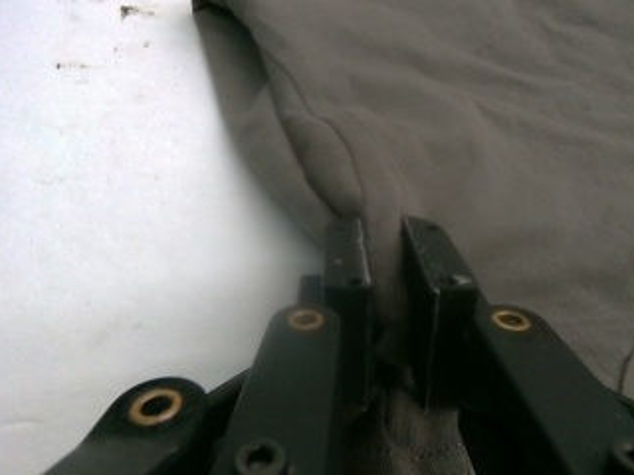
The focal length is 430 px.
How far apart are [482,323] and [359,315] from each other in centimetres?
2.1

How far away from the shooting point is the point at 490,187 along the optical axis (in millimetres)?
148

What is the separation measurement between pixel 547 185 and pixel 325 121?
88 millimetres

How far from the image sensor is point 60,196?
0.422ft

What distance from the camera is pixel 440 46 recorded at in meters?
0.202

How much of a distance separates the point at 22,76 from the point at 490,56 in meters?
0.196

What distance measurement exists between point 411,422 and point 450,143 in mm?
110

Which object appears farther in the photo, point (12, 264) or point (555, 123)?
point (555, 123)

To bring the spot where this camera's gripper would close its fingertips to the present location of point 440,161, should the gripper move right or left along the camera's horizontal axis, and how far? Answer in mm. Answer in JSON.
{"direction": "right", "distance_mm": 29}

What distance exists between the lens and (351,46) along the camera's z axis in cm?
19.2

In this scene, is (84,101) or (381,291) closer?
(381,291)

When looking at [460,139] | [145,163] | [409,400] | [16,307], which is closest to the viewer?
[409,400]

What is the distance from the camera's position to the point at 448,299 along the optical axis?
0.249ft

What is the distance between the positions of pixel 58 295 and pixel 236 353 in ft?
0.157

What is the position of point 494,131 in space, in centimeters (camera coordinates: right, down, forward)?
(7.2, -4.3, 17.2)

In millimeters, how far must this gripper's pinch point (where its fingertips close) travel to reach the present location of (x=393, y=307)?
23

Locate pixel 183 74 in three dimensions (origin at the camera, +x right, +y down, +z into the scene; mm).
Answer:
(-51, -62, 166)

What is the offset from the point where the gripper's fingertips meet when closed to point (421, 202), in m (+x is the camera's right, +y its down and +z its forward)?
(0.017, -0.018, 0.017)

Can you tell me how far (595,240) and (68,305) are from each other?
0.161m

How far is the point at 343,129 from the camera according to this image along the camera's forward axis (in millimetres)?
139

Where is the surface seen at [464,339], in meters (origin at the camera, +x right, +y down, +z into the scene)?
(0.027, 0.019, 0.077)

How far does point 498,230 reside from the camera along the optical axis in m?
0.131

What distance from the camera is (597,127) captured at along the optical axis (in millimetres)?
186

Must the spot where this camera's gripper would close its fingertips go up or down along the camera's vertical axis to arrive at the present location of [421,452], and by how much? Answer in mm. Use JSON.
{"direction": "down", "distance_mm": 35}

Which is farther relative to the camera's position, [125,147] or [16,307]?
[125,147]

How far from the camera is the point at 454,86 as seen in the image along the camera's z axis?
0.619 feet

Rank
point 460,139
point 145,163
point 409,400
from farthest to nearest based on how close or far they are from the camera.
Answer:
point 460,139 > point 145,163 > point 409,400
